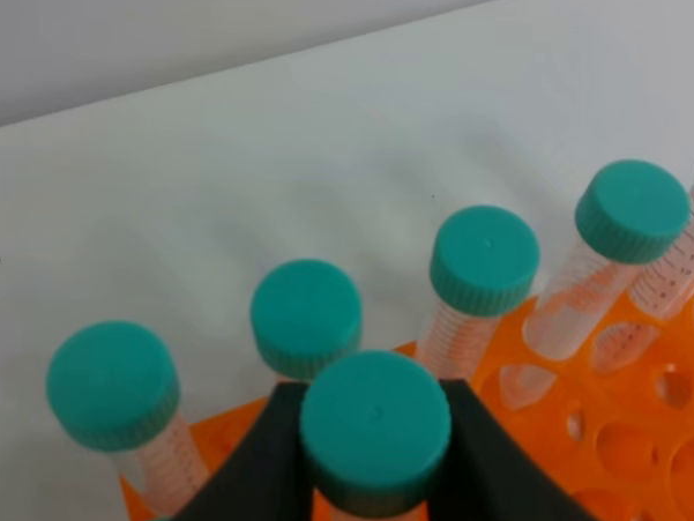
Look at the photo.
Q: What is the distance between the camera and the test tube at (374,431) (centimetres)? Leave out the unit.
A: 9.0
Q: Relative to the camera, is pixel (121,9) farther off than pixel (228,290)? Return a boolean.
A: true
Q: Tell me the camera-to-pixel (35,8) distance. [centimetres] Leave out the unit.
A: 30.7
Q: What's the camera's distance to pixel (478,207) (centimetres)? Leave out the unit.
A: 14.1
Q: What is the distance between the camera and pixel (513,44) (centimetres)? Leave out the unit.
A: 35.6
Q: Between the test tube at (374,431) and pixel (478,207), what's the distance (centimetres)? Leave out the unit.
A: 6.4
